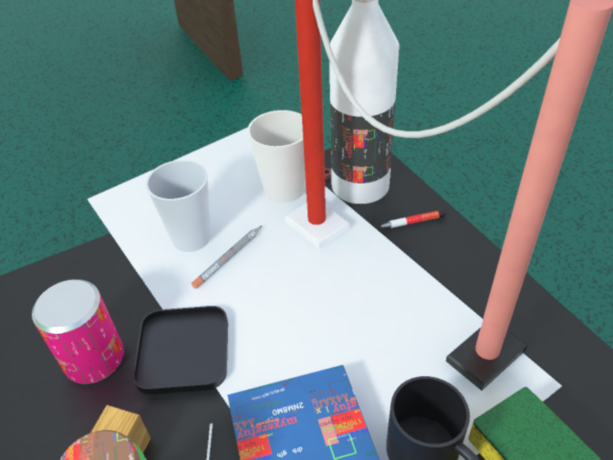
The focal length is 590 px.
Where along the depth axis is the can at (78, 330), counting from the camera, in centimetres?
~62.4 centimeters
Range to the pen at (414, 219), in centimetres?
~85.3 centimeters
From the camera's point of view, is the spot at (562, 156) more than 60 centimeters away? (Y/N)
N
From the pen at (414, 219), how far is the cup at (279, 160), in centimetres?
~20.9 centimeters
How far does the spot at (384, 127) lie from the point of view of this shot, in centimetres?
~62.9 centimeters
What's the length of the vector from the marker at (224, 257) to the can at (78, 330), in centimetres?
~23.7 centimeters
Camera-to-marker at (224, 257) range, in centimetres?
~80.9 centimeters
